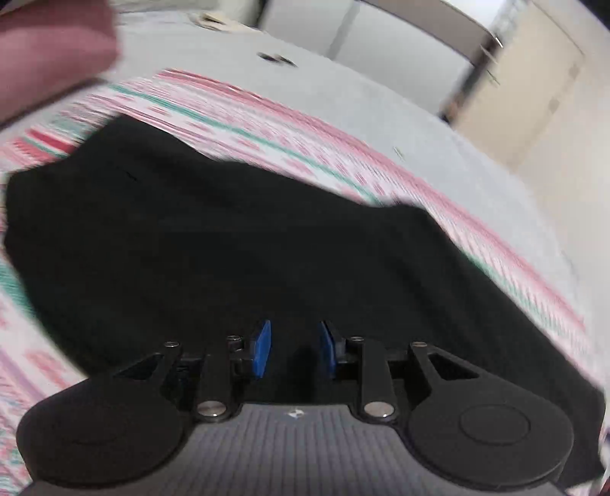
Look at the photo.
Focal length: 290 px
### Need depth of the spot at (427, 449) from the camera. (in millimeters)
Approx. 42 millimeters.

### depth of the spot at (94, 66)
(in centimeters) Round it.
Approx. 26 centimeters.

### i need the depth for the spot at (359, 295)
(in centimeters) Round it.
Approx. 19 centimeters.

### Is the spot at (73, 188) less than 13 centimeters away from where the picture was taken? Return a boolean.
False

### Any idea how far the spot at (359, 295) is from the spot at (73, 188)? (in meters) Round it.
Approx. 0.24 meters.

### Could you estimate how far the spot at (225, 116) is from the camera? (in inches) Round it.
Approx. 13 inches.

